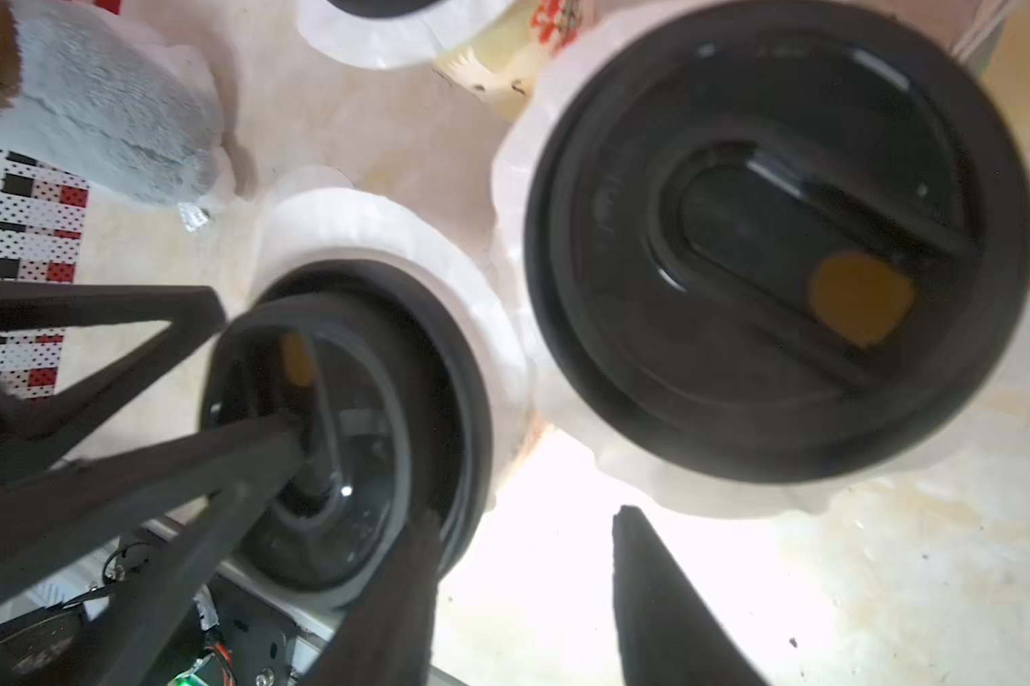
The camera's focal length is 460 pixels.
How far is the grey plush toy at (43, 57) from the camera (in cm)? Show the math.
Physical size ~ 10.3 cm
Edges: (6, 146), (67, 2)
Size in pixels = sqrt((67 - 6)**2 + (146 - 2)**2) = 156 px
Distance from the camera = focal length * physical size / size in pixels = 460 * 10.3 / 156 = 30.4 cm
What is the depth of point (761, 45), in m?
0.084
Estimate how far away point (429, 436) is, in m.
0.113
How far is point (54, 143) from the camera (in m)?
0.322
